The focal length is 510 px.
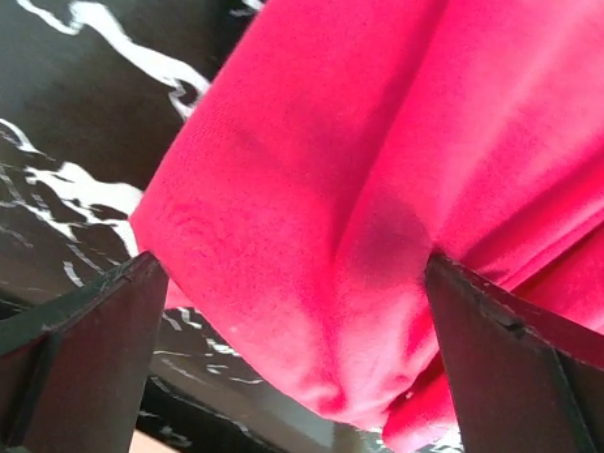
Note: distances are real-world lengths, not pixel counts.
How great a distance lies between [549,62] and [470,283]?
51mm

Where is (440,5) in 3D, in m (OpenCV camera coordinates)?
(0.027, -0.043, 0.097)

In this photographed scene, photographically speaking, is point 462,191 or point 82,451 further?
point 462,191

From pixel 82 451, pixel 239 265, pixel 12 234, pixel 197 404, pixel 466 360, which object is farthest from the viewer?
pixel 197 404

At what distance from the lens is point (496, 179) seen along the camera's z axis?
0.381ft

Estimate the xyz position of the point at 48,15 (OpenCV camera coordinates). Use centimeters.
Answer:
(-5.9, -4.9, 11.6)

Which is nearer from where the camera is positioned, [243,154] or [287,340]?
[243,154]

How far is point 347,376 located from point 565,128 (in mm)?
94

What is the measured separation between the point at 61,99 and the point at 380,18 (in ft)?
0.282

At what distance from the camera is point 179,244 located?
0.136 m

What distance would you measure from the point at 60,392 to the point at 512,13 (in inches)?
4.15

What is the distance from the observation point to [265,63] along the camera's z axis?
10.9cm

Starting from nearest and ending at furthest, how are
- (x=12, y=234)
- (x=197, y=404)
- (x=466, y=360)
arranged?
(x=466, y=360) → (x=12, y=234) → (x=197, y=404)

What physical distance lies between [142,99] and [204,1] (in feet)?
0.107

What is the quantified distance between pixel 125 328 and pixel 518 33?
0.104m

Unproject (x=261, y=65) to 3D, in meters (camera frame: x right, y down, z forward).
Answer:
(-0.009, -0.035, 0.109)

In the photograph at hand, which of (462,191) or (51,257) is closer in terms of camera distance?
(462,191)

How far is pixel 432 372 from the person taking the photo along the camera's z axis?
0.537 feet

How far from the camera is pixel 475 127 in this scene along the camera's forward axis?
4.24 inches

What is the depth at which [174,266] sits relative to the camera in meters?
0.139

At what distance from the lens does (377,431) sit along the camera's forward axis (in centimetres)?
23.3

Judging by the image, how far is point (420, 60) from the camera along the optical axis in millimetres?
104

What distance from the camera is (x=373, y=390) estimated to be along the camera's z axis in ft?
0.537
